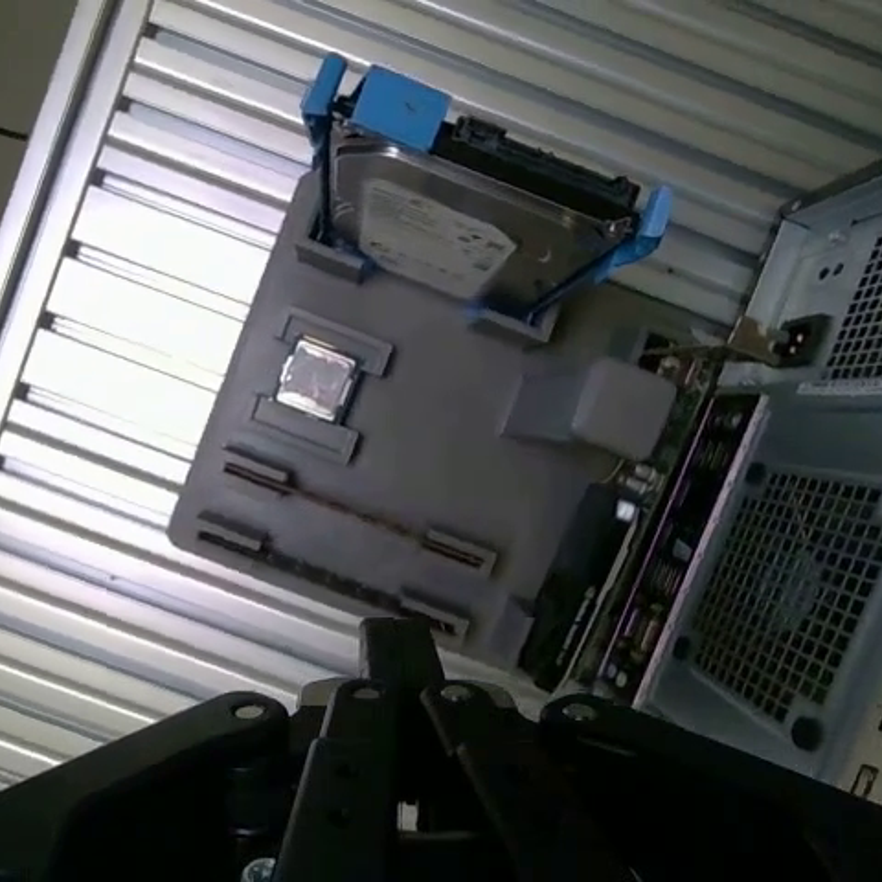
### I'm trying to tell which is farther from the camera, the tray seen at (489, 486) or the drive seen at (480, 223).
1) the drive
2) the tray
2)

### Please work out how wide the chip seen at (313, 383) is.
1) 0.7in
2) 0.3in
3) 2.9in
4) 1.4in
4)

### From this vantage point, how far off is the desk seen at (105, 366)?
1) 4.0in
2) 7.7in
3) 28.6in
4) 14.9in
4)

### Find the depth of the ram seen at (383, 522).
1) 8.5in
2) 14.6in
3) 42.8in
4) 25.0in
2)

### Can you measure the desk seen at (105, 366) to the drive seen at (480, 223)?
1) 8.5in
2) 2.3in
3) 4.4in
1)

